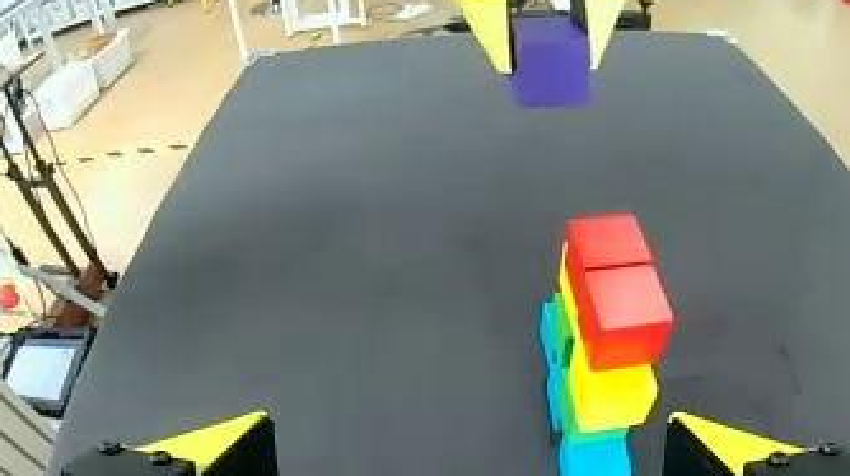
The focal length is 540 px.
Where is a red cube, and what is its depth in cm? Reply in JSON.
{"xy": [622, 304], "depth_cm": 20.3}
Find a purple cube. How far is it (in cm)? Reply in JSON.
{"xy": [550, 75], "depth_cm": 21.5}
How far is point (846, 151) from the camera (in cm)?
186.8
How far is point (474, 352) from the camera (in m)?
0.33
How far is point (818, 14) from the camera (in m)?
3.14
